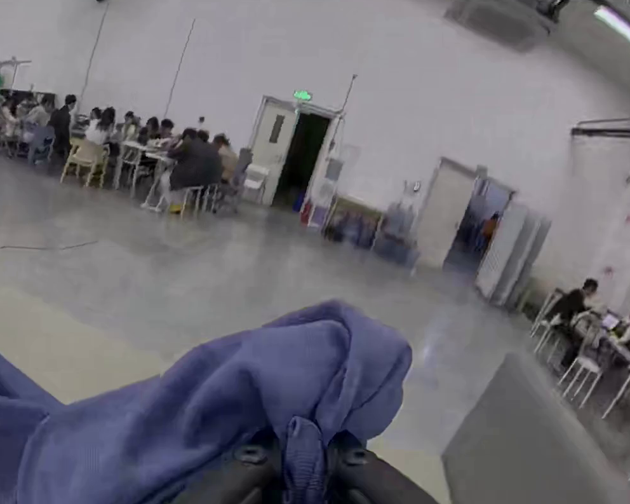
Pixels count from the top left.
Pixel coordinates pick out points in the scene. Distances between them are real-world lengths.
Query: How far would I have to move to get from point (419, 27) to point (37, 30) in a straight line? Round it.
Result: Going straight from point (419, 27) to point (37, 30) covers 913 cm.
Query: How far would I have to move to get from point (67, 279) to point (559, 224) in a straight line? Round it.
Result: Going straight from point (67, 279) to point (559, 224) covers 827 cm.
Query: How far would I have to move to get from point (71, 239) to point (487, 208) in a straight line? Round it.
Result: Going straight from point (71, 239) to point (487, 208) covers 738 cm.
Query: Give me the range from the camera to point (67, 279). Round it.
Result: The estimated depth of point (67, 279) from the camera is 229 cm.
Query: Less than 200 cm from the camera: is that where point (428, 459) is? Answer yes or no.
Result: Yes
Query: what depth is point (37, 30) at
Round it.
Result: Looking through the camera, point (37, 30) is about 636 cm away.
